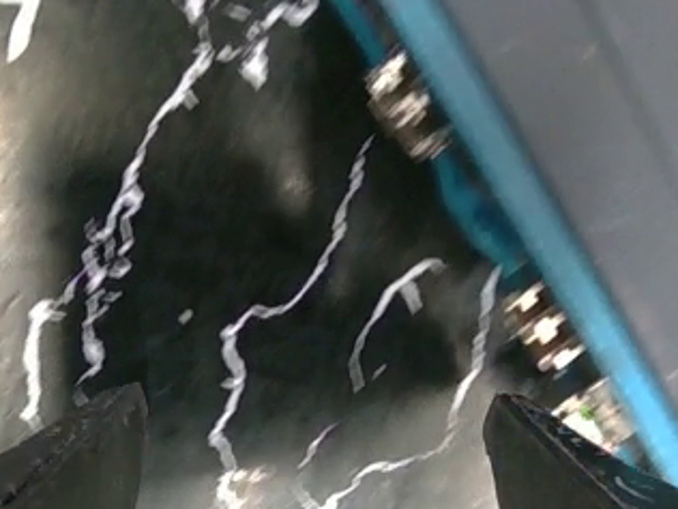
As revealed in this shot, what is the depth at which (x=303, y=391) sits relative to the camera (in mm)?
155

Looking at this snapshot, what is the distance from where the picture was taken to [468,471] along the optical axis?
165 millimetres

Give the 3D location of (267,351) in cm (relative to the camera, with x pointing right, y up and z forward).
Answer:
(-1.3, -1.8, 15.2)

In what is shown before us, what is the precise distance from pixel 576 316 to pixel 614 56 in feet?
0.112

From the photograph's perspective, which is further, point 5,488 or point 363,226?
point 363,226

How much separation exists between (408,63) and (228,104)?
4.1 cm

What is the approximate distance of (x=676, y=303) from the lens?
0.116 metres

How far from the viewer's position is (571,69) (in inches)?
4.18

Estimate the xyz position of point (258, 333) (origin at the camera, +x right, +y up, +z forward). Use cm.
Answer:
(-1.5, -1.4, 15.1)

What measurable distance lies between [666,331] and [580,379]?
0.092 feet

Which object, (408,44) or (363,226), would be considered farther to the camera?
(363,226)

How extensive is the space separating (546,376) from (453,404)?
0.019 metres

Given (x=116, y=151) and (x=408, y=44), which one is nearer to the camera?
(x=408, y=44)

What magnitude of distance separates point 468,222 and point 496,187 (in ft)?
0.130

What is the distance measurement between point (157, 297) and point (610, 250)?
3.01 inches

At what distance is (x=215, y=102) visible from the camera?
14.1 centimetres

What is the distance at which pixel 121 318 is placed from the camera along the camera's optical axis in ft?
0.479

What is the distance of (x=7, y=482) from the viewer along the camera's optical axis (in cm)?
9.6

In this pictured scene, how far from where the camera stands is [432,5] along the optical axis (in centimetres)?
10.1

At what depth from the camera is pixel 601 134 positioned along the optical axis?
10.9cm

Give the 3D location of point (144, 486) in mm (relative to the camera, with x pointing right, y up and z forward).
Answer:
(-36, -43, 153)
